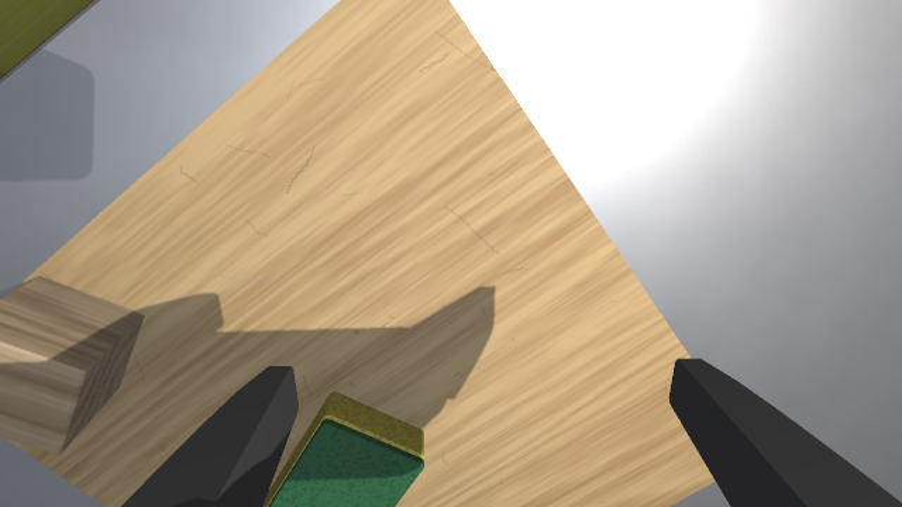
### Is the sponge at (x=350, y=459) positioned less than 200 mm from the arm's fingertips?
Yes

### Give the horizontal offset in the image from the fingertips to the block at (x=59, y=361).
Left 179 mm

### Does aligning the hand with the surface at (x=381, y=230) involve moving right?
No

